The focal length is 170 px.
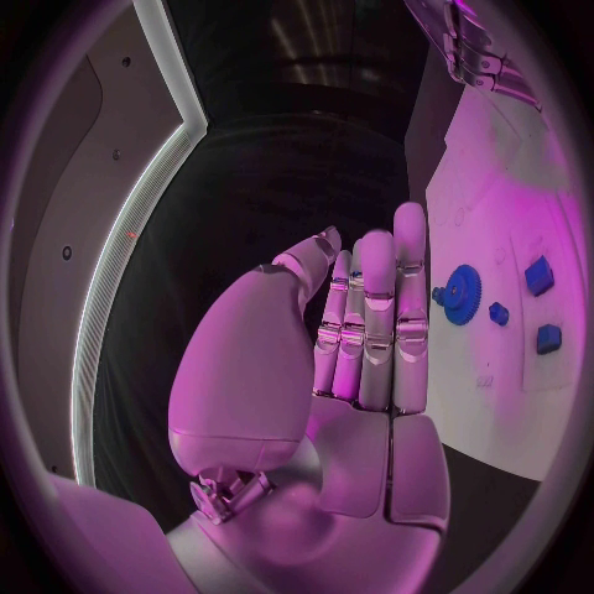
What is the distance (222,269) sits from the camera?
0.63 m

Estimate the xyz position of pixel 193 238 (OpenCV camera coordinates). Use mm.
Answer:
(-504, -228, 690)

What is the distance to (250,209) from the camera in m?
0.69

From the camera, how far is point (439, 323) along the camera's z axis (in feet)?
0.65

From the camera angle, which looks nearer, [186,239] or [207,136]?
[186,239]

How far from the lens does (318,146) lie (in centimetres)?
73.7

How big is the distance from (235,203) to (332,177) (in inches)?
17.86

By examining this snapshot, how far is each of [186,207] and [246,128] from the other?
620 mm

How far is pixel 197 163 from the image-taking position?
2.864 ft

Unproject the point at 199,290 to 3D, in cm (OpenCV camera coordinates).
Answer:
(-40.8, -2.5, 61.9)

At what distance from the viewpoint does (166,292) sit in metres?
0.64

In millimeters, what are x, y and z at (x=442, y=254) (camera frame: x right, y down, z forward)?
(236, -58, 215)

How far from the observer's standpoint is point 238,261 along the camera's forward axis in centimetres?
62.5

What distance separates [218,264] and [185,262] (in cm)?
19.8

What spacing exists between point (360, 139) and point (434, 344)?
88.6 cm

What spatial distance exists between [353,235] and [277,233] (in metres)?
0.29

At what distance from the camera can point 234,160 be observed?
0.81 m

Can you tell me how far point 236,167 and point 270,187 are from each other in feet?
0.93

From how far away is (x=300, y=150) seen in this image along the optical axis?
752mm

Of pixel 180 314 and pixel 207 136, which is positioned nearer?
pixel 180 314

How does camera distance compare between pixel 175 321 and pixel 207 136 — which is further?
pixel 207 136
